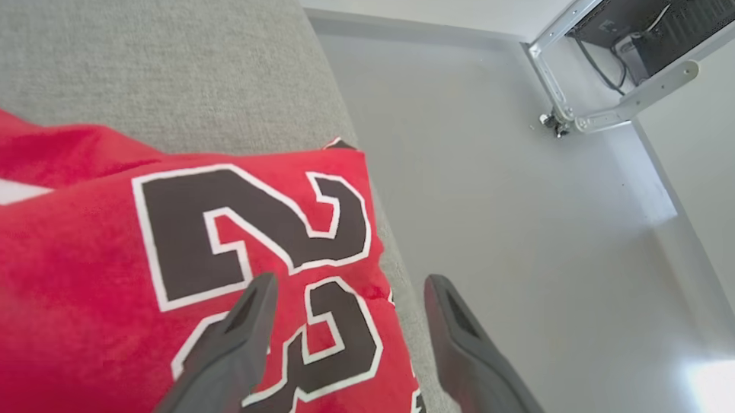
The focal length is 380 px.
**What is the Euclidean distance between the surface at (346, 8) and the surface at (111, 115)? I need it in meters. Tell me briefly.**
Looks like 0.562 m.

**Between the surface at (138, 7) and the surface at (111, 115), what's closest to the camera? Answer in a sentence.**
It looks like the surface at (111, 115) is nearer.

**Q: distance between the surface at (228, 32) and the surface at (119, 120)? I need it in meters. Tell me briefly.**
Just about 0.098 m.

